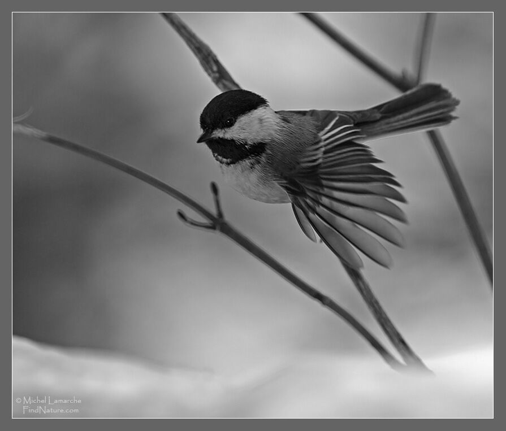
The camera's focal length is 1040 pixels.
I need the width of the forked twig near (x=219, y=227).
0.7 cm
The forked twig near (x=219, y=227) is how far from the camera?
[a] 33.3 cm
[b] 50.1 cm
[b] 50.1 cm
